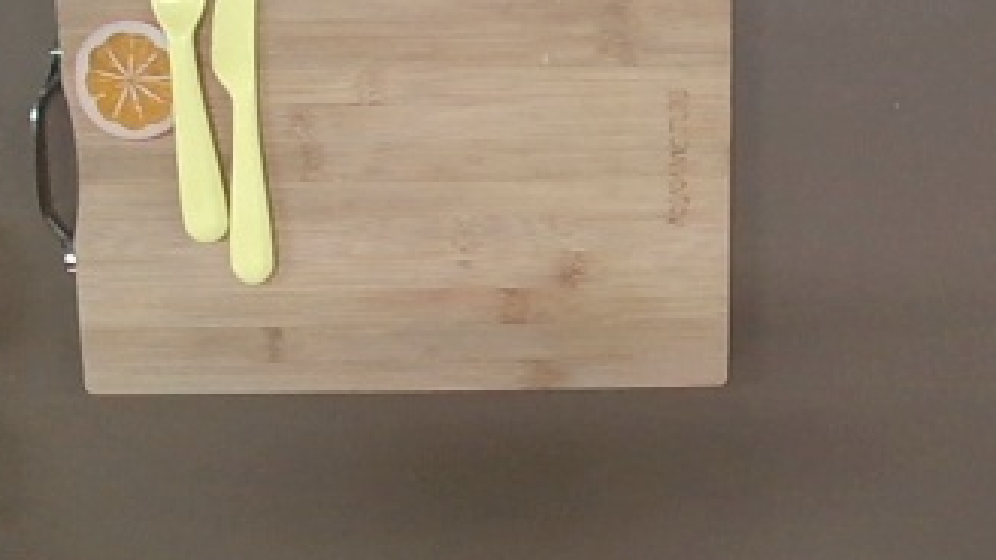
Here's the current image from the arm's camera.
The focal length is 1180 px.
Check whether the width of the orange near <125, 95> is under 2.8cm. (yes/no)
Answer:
no
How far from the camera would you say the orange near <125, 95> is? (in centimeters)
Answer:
~57.1cm
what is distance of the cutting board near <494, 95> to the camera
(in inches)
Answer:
~22.9in
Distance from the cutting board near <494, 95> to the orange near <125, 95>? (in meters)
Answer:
~0.180m
